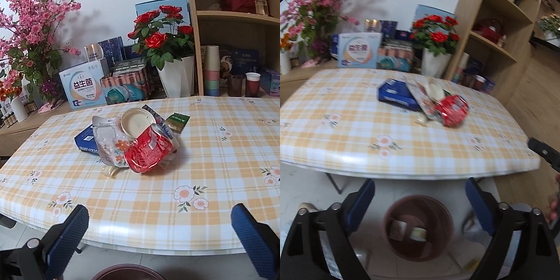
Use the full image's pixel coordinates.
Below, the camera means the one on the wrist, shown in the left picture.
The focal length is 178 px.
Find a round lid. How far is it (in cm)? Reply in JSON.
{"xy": [138, 122], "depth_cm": 45.7}
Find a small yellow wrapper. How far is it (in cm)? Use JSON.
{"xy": [110, 171], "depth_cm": 39.5}
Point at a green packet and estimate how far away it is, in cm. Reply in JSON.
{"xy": [176, 120], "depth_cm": 52.4}
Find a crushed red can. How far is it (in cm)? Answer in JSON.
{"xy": [147, 152], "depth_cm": 36.8}
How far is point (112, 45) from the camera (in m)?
0.77
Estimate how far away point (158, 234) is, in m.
0.28
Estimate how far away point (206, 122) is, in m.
0.52
